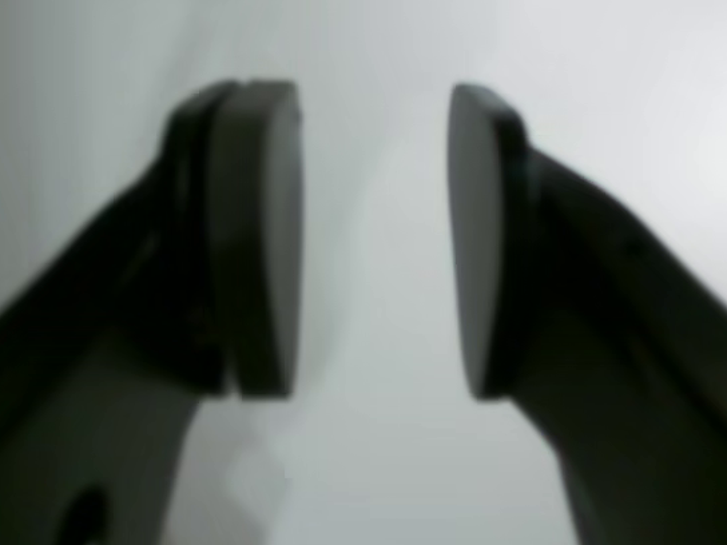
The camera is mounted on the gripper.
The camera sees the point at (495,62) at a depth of 0.26 metres.
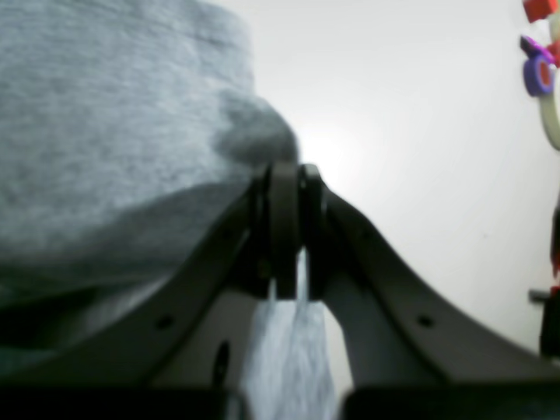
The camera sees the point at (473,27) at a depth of 0.35 metres.
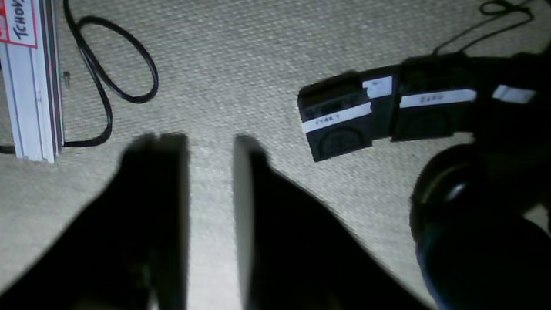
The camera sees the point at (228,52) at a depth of 0.69 metres.
